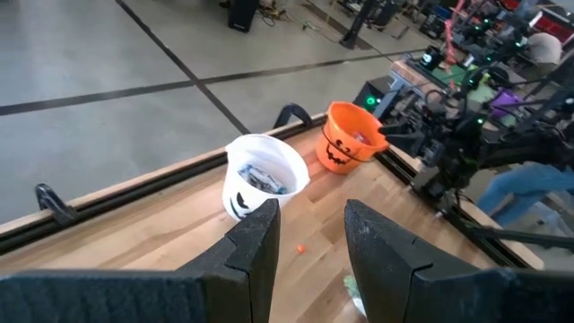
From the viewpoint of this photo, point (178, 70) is two hundred thirty-four centimetres away.
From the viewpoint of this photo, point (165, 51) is two hundred forty-six centimetres away.
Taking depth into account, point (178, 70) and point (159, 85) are thirty centimetres apart.
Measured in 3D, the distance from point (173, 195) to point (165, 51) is two hundred thirty-four centimetres.
